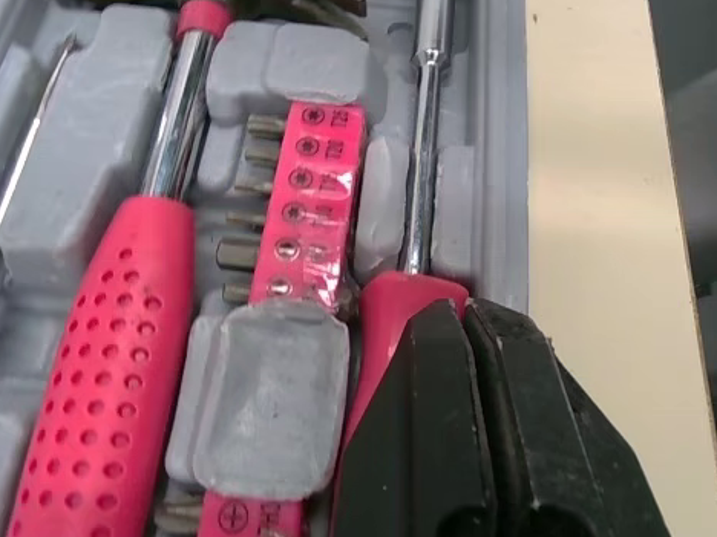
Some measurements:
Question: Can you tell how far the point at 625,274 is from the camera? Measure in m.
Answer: 0.13 meters.

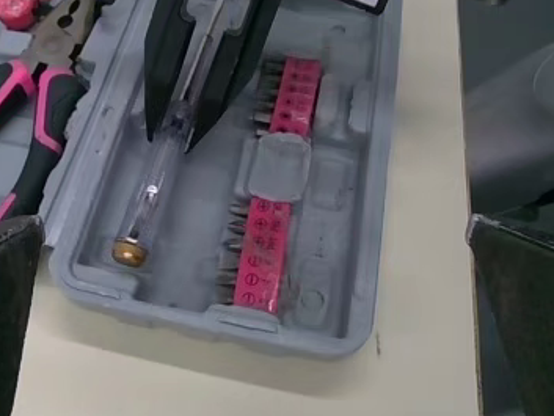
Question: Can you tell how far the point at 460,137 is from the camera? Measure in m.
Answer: 0.29 meters.

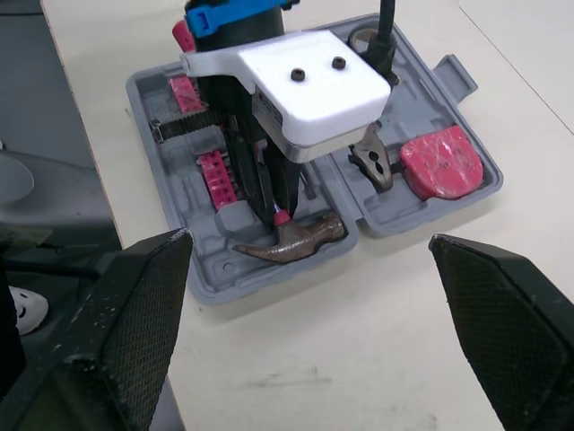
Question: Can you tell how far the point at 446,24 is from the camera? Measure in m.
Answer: 0.36 meters.

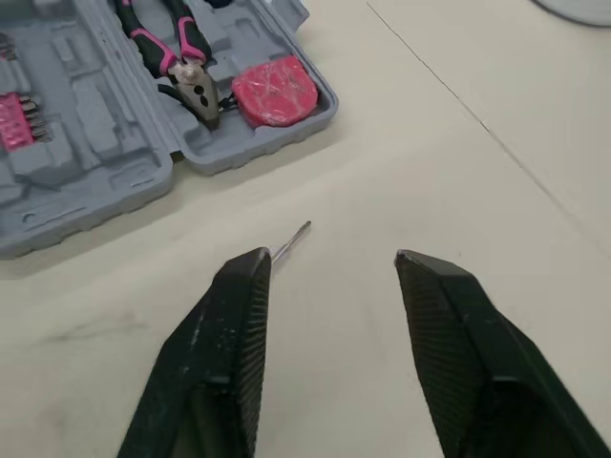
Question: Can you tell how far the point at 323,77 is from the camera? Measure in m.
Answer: 0.28 meters.

